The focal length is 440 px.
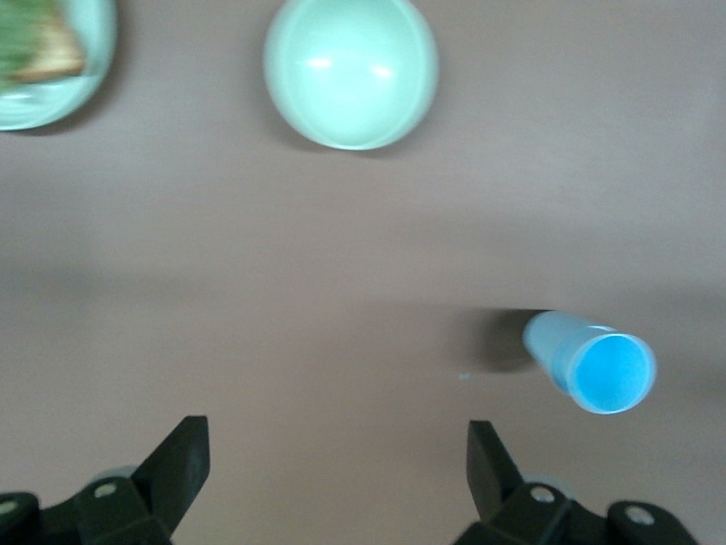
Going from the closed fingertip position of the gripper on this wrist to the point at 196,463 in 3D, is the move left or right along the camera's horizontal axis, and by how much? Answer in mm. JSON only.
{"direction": "left", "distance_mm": 44}

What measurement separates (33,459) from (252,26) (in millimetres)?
504

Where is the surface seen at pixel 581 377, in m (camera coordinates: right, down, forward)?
(0.204, 0.095, 0.415)

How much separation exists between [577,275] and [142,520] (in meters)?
0.494

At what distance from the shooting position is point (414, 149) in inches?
17.32

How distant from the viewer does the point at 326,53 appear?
40.4cm

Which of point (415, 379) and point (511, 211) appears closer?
point (511, 211)

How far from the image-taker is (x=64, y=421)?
0.467 meters

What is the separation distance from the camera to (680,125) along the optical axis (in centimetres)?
46.2

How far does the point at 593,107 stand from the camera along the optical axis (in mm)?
448

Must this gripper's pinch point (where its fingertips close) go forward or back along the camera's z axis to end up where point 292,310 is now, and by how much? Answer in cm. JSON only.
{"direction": "forward", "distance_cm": 30.1}

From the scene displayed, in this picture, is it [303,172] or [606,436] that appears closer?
[303,172]

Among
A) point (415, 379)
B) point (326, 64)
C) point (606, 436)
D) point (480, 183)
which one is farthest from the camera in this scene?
point (606, 436)

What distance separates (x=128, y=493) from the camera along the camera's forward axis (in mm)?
103

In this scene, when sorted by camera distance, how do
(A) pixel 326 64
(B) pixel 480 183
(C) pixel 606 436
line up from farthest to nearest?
(C) pixel 606 436 > (B) pixel 480 183 > (A) pixel 326 64

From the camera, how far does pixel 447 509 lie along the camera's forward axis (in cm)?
54.7

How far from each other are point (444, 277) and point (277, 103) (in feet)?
0.787

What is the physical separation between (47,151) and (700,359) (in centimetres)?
75.0

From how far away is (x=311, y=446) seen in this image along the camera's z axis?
50.6cm

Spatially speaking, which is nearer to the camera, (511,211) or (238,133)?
(238,133)

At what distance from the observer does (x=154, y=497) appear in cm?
11.4

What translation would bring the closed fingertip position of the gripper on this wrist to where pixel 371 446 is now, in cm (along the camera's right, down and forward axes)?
(1.6, 13.6, 35.0)

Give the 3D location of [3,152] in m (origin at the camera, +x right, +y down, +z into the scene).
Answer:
(-0.334, -0.115, 0.402)

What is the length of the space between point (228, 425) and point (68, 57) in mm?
386

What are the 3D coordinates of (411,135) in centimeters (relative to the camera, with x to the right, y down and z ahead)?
(4.4, -14.1, 43.6)

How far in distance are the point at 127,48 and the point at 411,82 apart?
257 mm

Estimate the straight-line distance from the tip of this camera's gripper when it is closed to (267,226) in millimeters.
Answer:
313
